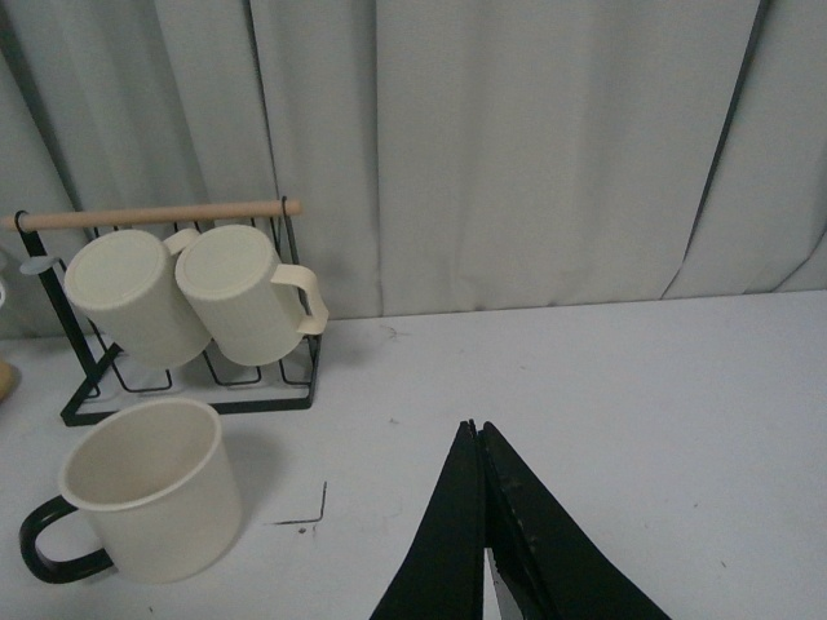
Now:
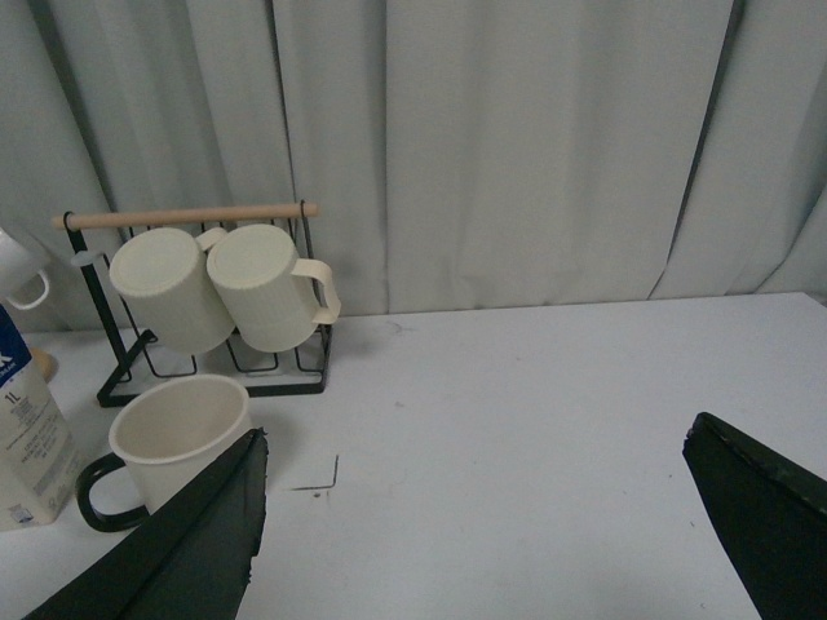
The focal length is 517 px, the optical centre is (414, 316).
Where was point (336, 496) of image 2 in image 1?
[324, 532]
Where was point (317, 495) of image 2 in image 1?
[302, 530]
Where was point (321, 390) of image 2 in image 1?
[308, 406]
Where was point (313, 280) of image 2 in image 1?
[296, 288]
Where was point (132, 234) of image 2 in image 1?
[96, 235]
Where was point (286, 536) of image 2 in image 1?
[266, 582]
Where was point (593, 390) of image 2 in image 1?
[606, 404]
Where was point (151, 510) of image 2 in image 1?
[112, 556]
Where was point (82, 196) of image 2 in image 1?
[39, 193]
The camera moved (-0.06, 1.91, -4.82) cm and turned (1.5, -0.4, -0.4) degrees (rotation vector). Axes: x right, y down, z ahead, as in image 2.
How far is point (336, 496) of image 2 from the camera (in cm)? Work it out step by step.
Same point in image 1: (324, 532)
Lens distortion: small
Corrected for the turn = (324, 532) rotated by (-1.5, 0.4, 0.4) degrees = (325, 547)
Shift in y = 547 - 496 = 51 px
Pixels from centre = 547 - 316 = 231 px
Depth = (focal length * move down - pixels from centre * move ahead) / shift = (517 * 1.91 - 231 * (-4.82)) / 51 = (987.47 - (-1113.42)) / 51 = 2100.89 / 51 = 41.2 cm
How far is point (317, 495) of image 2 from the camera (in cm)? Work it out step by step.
Same point in image 1: (302, 530)
Lens distortion: small
Corrected for the turn = (302, 530) rotated by (-1.5, 0.4, 0.4) degrees = (303, 545)
Shift in y = 545 - 495 = 50 px
Pixels from centre = 545 - 316 = 229 px
Depth = (focal length * move down - pixels from centre * move ahead) / shift = (517 * 1.91 - 229 * (-4.82)) / 50 = (987.47 - (-1103.78)) / 50 = 2091.25 / 50 = 41.8 cm
